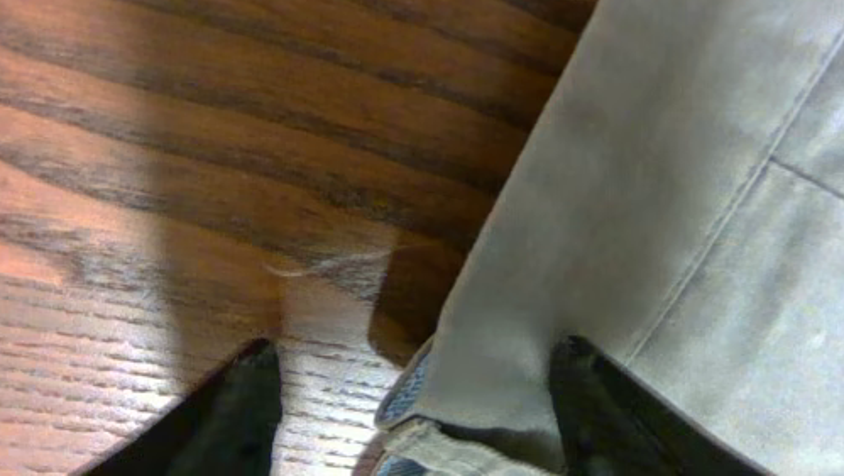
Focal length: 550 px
Which horizontal and vertical shift centers the end effector on the fabric near column 721, row 229?
(A) right 5.7 cm; up 1.8 cm (B) left 5.7 cm; up 1.8 cm
A
With 3.8 cm more along my pointing direction, would I still be short of the fabric near column 721, row 229?
(A) No (B) Yes
A
